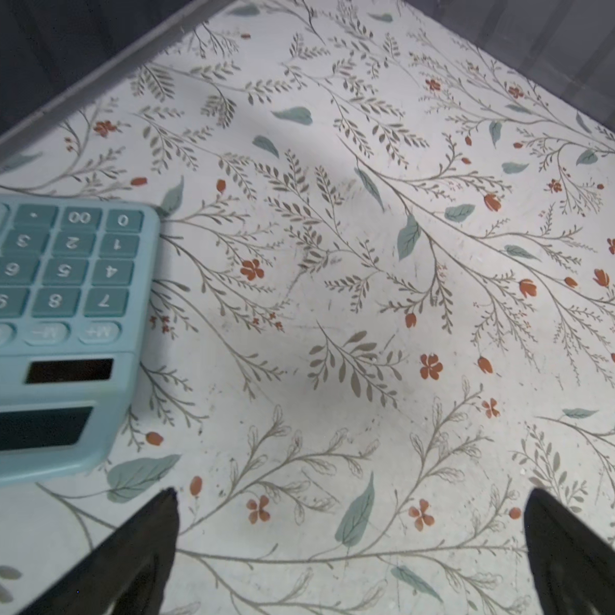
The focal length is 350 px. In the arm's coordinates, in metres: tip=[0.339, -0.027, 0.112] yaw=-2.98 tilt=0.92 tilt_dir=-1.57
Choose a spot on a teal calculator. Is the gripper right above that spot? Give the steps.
Teal calculator: pixel (2, 288)
Spot straight below the gripper: (306, 502)
Offset right in the picture: about -0.152 m
Offset up in the picture: about 0.088 m
Picture right, in the arm's axes = (cos(yaw), sin(yaw)) = (cos(-2.98), sin(-2.98)) = (-0.987, -0.161)
Picture up, in the arm's axes = (-sin(yaw), cos(yaw)) = (0.161, -0.987)
Move = offset right * picture right + offset up * picture up = -0.152 * (-0.987, -0.161) + 0.088 * (0.161, -0.987) = (0.164, -0.062) m
New position = tip + move = (0.339, -0.027) + (0.164, -0.062) = (0.503, -0.089) m
Distance to move = sqrt(0.164^2 + (-0.062)^2) = 0.175 m
Lined up (within 0.02 m)? 0.175 >= 0.02, so no
